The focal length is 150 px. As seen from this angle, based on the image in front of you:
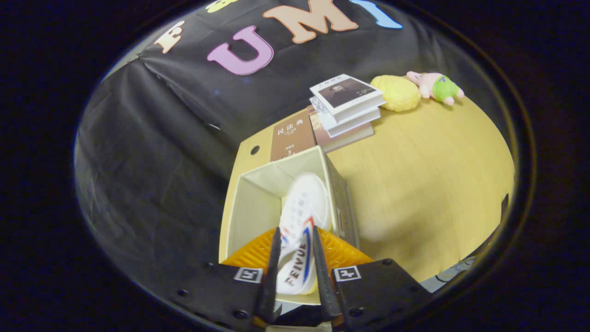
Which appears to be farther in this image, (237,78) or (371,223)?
(237,78)

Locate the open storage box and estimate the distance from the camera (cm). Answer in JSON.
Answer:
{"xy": [258, 193], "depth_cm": 34.0}

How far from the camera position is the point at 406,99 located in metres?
0.309

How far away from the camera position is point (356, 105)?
33.4 centimetres

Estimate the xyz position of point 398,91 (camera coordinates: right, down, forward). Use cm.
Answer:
(29.6, -27.0, 30.9)

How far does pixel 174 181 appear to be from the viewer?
0.563 metres

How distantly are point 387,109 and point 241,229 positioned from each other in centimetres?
57.0

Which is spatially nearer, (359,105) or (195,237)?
(359,105)

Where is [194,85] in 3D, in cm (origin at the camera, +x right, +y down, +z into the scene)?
(-60.2, -57.6, 57.5)

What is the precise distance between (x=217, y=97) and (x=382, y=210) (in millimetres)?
965

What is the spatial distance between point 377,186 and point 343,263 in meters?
0.292

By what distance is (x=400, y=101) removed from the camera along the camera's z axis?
32.0 cm

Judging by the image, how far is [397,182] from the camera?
296 mm

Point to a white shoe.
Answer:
[302, 216]

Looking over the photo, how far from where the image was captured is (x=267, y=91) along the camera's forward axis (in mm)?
709

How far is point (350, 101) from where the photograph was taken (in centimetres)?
34.8

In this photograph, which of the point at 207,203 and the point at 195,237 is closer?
the point at 195,237

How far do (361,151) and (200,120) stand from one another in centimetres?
89.7

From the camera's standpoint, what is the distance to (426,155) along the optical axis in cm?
27.9
